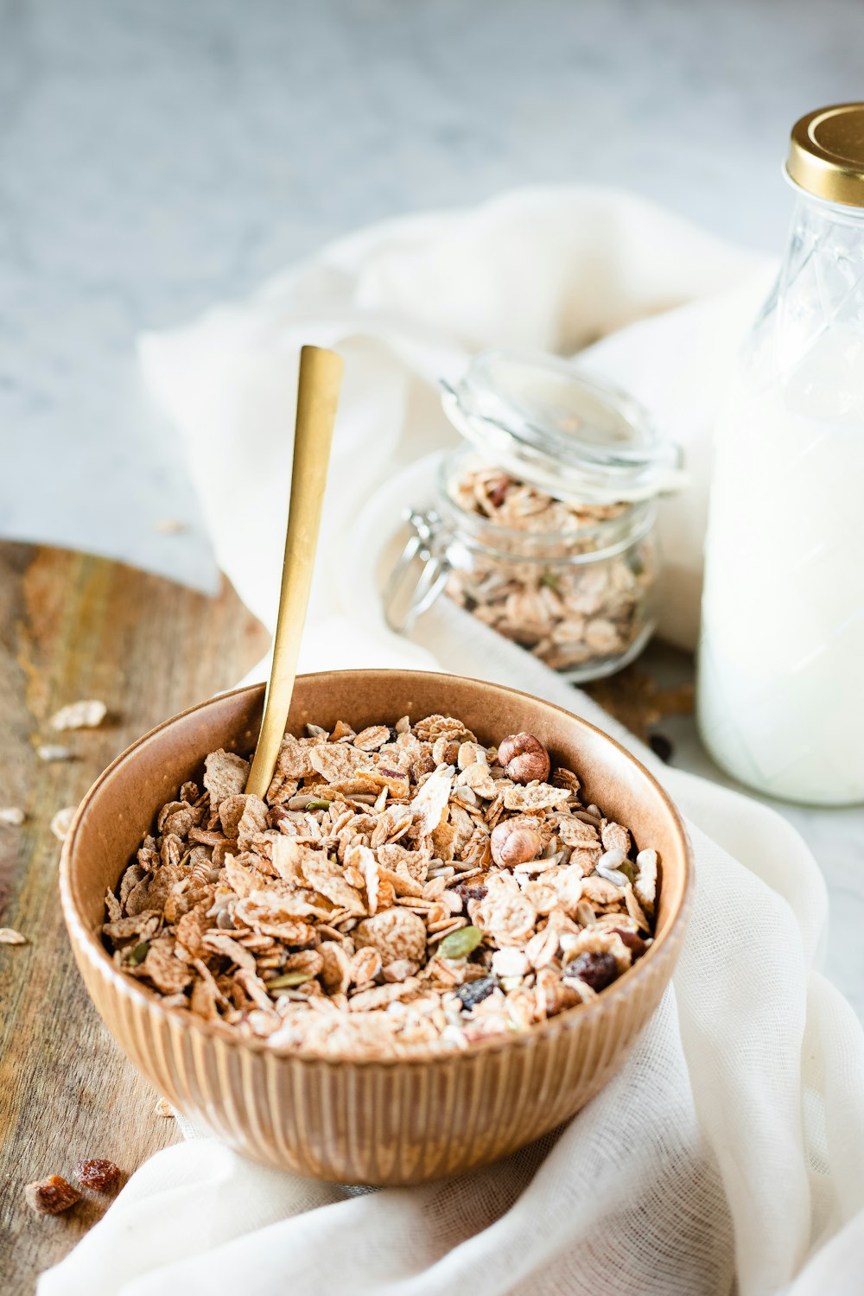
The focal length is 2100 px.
The actual distance between the gold spoon at column 297, row 549 and the jar glass lid at column 561, row 429 is close to 122 mm.
The actual distance between the ceramic bowl at column 388, row 1090 and the metal clasp on jar at column 415, row 577 is close to 272 mm.
The actual distance between the spot at pixel column 765, row 777 and the jar filled with muesli at column 543, row 515 is close to 104 mm.
The actual distance between the spot at pixel column 238, row 820 and the spot at pixel column 818, row 151 is close to 225 mm.
In the comparison between the ceramic bowl at column 388, row 1090 and the jar glass lid at column 561, row 429, the closer to the camera is the ceramic bowl.
The front-to-back separation from the spot at pixel column 818, row 151 back to the metal clasp on jar at column 415, row 577 is 154 mm.
